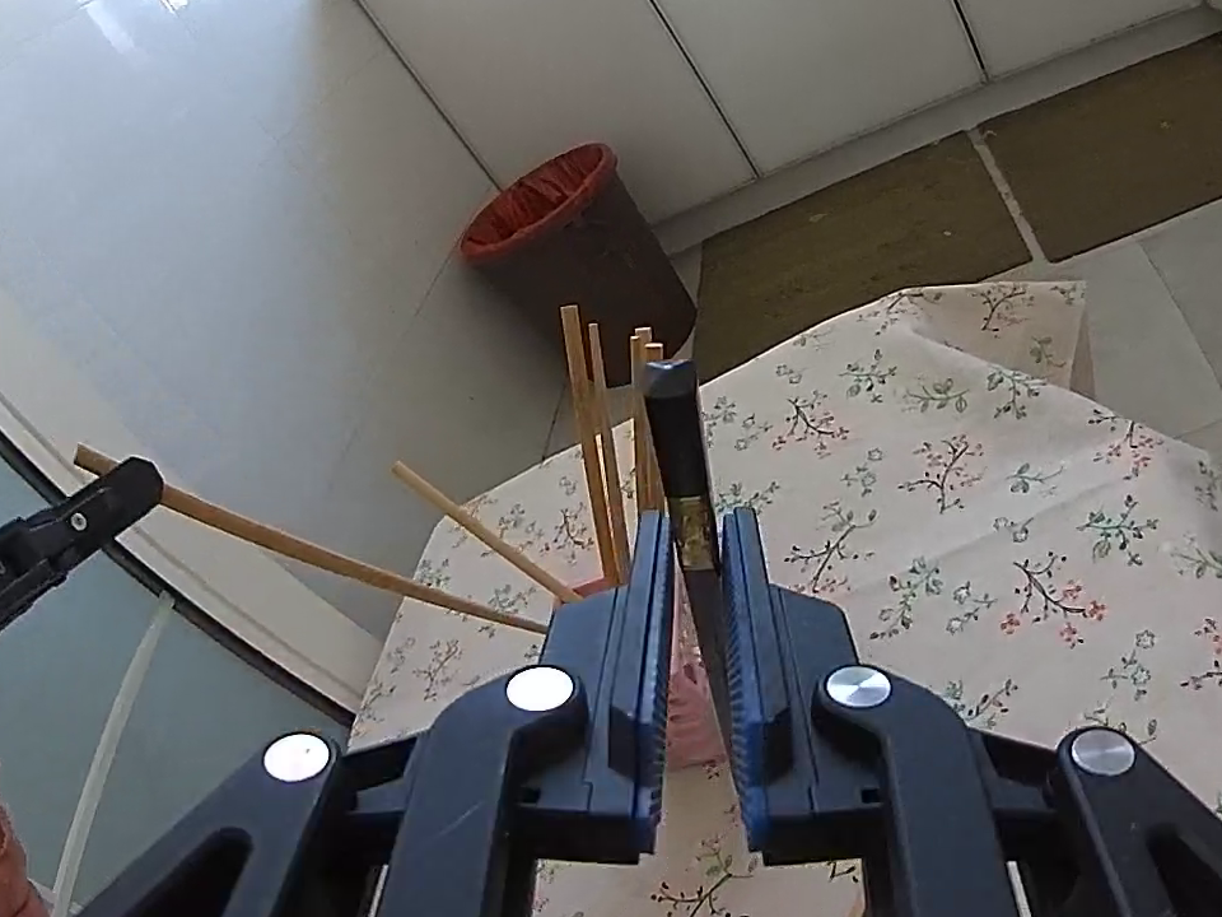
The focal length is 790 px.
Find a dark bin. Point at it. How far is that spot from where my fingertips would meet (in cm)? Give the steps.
Where the fingertips would meet: pixel (702, 561), depth ≈ 12.9 cm
Dark bin: pixel (564, 236), depth ≈ 102.8 cm
Forward = object depth - fingertip depth = 102.8 - 12.9 = 89.9 cm
Right of the fingertips ≈ -17.6 cm
Down from the fingertips ≈ -18.1 cm
Straight-line distance = √(forward² + right² + down²) = √(89.9² + (-17.6)² + (-18.1)²) = 93.4 cm
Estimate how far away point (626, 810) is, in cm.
6.3
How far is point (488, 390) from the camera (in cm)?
110.9
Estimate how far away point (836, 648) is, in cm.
8.7
